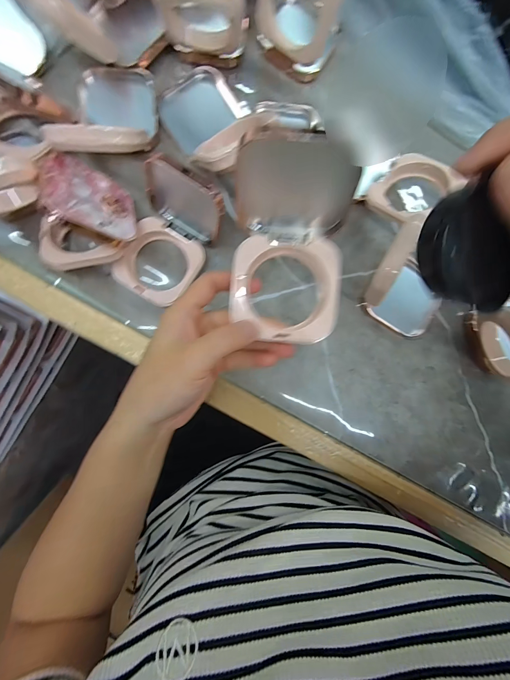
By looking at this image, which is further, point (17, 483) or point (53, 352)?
point (17, 483)

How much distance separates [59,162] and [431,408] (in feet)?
1.463

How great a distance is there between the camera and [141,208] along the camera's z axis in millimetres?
321

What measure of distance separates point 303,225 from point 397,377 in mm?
209

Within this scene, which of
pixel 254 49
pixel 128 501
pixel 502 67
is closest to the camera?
pixel 128 501

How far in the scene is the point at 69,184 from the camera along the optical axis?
24.7 cm

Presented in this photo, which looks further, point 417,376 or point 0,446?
point 0,446

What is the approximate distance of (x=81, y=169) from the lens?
26.5cm

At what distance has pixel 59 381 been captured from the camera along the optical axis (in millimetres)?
499

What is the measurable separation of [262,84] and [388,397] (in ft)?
1.286

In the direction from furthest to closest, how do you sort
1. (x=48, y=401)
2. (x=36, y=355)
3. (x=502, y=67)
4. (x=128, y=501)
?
(x=48, y=401) > (x=36, y=355) > (x=502, y=67) > (x=128, y=501)

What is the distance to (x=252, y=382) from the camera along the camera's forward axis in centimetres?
32.5

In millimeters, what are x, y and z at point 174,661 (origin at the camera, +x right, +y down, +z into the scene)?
(-47, 186, 170)

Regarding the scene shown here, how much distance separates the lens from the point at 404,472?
13.16 inches

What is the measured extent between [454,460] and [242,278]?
32.2 cm

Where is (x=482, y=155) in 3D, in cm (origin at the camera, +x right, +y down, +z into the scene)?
(10.4, -8.4, 13.4)

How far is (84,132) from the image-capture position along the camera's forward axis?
9.38 inches

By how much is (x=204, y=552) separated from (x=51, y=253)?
298mm

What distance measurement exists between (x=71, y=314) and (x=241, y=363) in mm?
179

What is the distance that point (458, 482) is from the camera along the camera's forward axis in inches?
13.28

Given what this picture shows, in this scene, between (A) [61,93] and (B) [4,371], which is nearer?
(A) [61,93]

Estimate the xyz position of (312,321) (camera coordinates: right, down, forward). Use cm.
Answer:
(4.3, -1.4, 22.1)

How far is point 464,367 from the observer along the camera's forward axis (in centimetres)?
33.9
